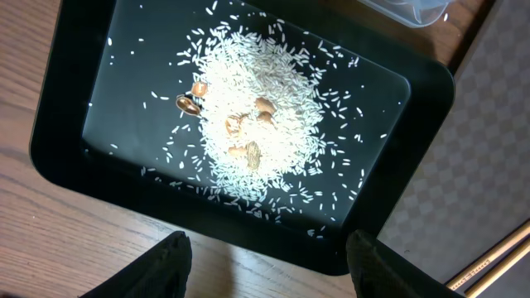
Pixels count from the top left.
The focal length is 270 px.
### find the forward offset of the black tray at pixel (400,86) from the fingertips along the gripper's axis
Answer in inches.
6 in

